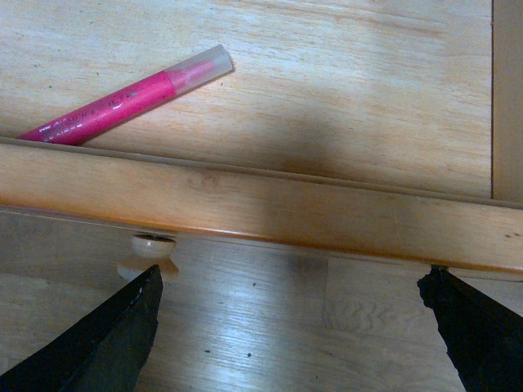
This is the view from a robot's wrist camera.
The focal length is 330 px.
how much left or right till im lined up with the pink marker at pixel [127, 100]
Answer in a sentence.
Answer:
Relative to the jaws, the side-to-side position of the pink marker at pixel [127, 100] is 73 millimetres left.
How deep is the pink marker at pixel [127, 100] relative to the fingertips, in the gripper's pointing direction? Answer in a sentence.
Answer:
Measured along the approach axis, the fingertips are short of the pink marker at pixel [127, 100] by 84 millimetres.
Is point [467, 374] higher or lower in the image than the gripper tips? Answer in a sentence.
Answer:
In the image, point [467, 374] appears lower than the gripper tips.
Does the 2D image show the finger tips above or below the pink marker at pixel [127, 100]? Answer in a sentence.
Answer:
The finger tips appear below the pink marker at pixel [127, 100] in the 2D image.
